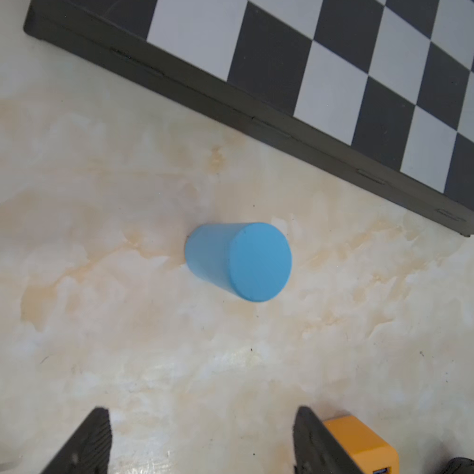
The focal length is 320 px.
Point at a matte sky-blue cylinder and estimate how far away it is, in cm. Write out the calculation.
Position in the image: (237, 260)
Opposite edges: (238, 224), (238, 295)
Span in pixels = 295 − 224 = 71 px
Actual span ≈ 2.6 cm
Depth = focal length × actual span ÷ span in pixels = 320 × 2.6 ÷ 71 = 11.7 cm
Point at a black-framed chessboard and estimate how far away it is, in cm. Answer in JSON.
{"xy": [342, 60], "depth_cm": 15.7}
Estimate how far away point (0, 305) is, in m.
0.145
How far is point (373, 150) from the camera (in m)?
0.166
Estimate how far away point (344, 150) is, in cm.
16.5
